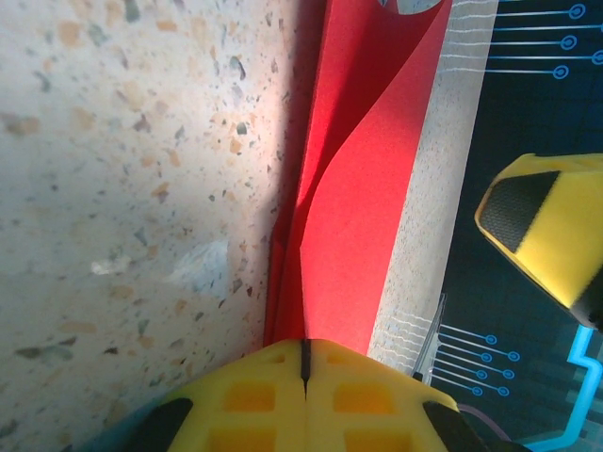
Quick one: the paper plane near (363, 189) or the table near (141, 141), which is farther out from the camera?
The paper plane is the more distant one.
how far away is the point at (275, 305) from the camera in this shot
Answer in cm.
9.1 cm, roughly.
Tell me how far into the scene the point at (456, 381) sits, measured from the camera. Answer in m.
Somewhere near 0.674 m.
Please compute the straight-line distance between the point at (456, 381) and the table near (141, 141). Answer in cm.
I get 75.9 cm.
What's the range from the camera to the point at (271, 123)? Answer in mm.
Roughly 76 mm from the viewpoint.
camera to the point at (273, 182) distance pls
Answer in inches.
I'd estimate 3.2 in.
